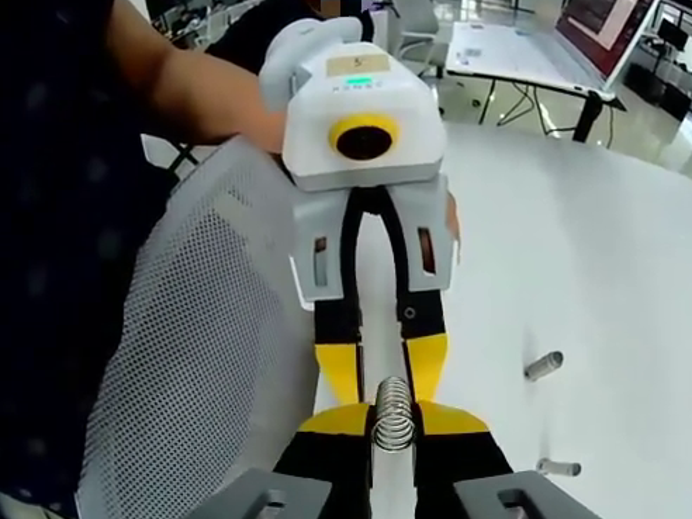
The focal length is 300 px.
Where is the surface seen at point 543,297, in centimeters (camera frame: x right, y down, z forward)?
(21.1, 3.9, 26.8)

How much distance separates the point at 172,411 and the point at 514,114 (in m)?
2.477

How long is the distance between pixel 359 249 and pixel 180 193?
0.205 meters

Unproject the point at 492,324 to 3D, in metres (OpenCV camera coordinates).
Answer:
(0.144, 0.064, 0.264)

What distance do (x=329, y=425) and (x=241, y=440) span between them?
19.3 cm

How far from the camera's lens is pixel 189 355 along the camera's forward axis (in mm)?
199

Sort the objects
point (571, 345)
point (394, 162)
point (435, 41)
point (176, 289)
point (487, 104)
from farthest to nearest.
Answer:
point (487, 104), point (435, 41), point (571, 345), point (176, 289), point (394, 162)

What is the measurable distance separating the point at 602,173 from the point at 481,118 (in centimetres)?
173.3

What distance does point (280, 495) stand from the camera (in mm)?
50

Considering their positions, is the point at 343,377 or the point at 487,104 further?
the point at 487,104

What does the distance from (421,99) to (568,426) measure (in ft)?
0.964

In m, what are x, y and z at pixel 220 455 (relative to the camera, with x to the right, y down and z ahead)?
(-0.113, 0.162, 0.197)

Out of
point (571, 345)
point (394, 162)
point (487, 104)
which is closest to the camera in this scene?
point (394, 162)

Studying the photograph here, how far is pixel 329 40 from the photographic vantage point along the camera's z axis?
110 mm

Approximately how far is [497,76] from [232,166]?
36.3 centimetres

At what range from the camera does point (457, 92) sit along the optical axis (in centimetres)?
204.2

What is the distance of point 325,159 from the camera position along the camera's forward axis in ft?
0.423

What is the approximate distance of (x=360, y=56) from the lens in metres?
0.104

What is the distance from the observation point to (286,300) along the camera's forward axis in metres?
0.292

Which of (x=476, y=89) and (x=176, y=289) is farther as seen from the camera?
(x=476, y=89)

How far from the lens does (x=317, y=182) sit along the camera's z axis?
0.479 ft

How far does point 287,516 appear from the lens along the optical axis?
0.140 ft

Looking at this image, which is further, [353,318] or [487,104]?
[487,104]
